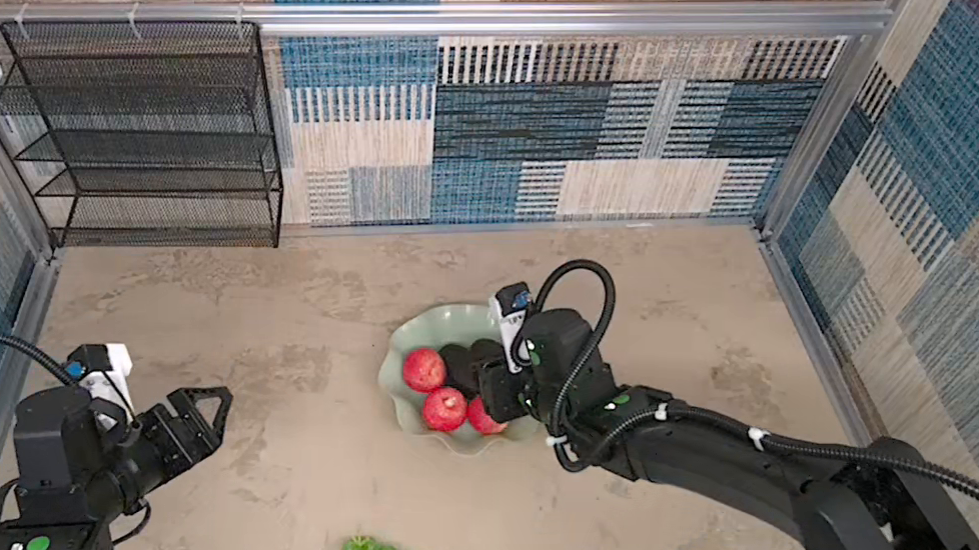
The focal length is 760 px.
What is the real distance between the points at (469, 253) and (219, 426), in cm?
60.0
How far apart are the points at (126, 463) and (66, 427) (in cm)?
9.4
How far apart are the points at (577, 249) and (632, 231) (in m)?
0.10
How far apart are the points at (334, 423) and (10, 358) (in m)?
0.52
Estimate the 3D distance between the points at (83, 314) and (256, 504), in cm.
42.1
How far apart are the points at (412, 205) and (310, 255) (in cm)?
19.0
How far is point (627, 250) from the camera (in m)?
1.21
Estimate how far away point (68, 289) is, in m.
1.19
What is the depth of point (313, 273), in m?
1.19
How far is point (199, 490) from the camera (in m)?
0.95
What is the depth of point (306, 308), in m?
1.14
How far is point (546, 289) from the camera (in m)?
0.80
